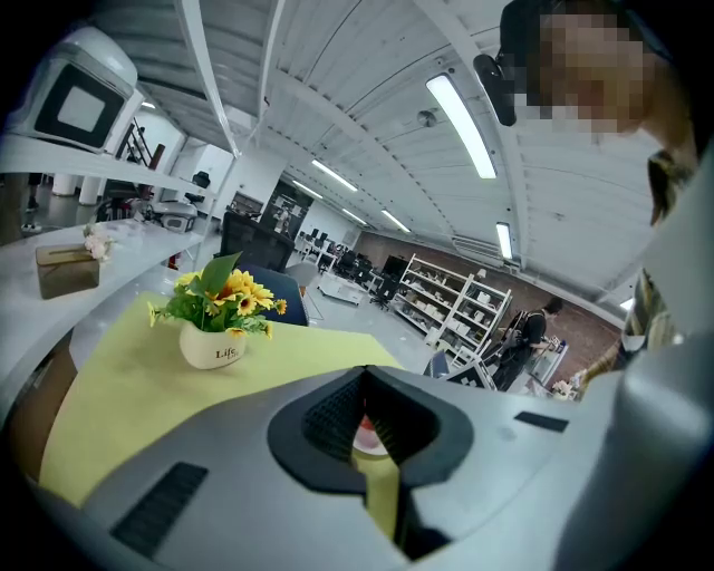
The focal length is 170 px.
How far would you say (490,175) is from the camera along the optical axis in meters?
1.38

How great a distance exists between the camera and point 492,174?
4.413 ft

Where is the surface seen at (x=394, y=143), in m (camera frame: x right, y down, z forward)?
(0.562, -2.228, 2.188)

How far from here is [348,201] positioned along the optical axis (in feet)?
16.56

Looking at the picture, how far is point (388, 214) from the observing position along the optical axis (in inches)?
173.41

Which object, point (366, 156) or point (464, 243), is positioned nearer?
point (366, 156)

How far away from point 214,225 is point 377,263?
15.939 feet

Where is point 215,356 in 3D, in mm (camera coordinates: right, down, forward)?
(-243, 124, 223)

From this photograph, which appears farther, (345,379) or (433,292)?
(433,292)

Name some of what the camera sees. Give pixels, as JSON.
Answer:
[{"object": "apple", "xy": [368, 426]}]

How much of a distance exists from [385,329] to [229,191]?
209.99 inches

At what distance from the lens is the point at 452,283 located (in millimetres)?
4208

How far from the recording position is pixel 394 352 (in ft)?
8.50

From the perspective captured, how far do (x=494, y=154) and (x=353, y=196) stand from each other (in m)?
4.05

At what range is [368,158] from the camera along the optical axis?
2.89 m

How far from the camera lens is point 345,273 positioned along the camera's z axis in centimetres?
476.2

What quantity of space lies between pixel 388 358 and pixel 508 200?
302.7 centimetres

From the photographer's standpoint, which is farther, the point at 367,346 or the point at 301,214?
the point at 301,214
